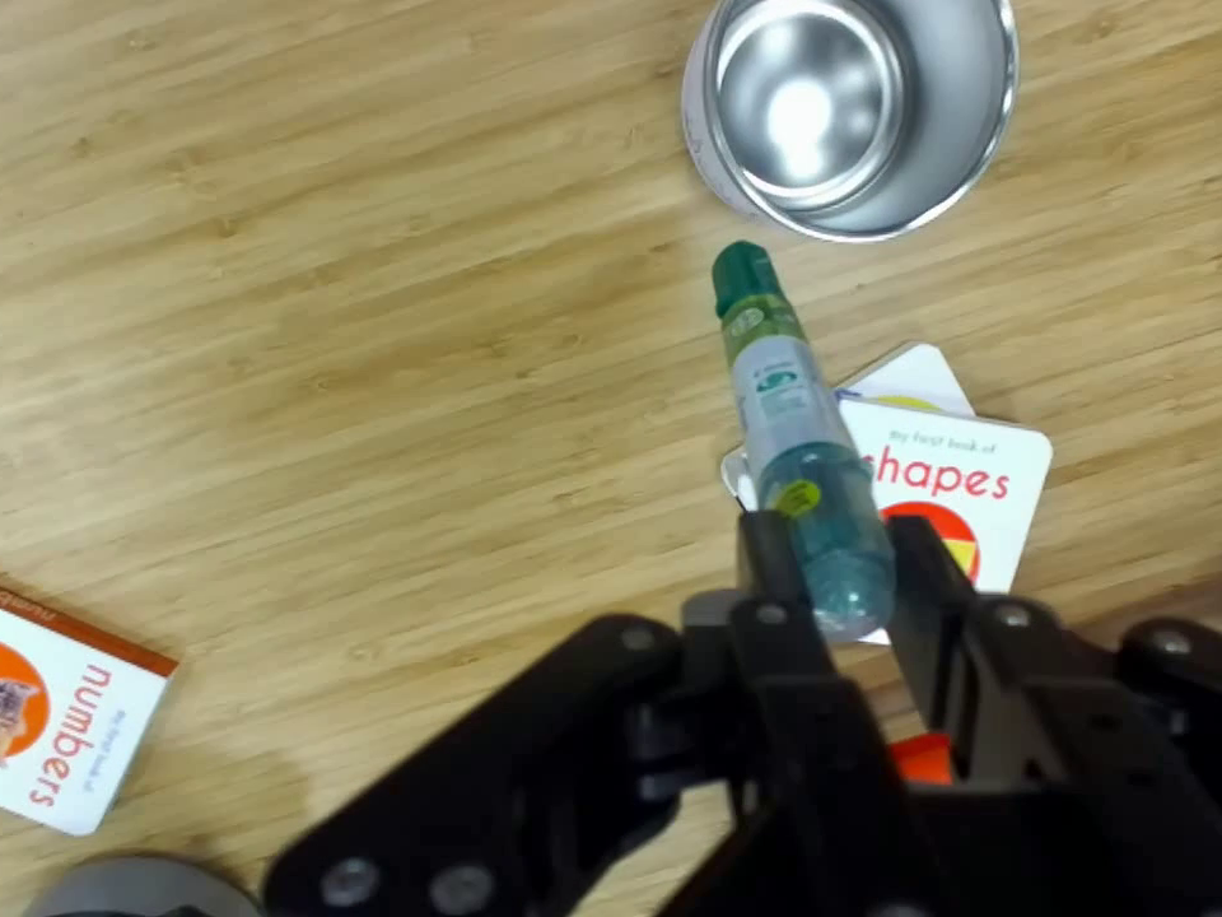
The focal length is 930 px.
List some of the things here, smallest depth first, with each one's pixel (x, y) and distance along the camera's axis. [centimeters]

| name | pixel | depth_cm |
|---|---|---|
| gray round object | [811, 92] | 33.6 |
| silver metal cup | [830, 120] | 33.9 |

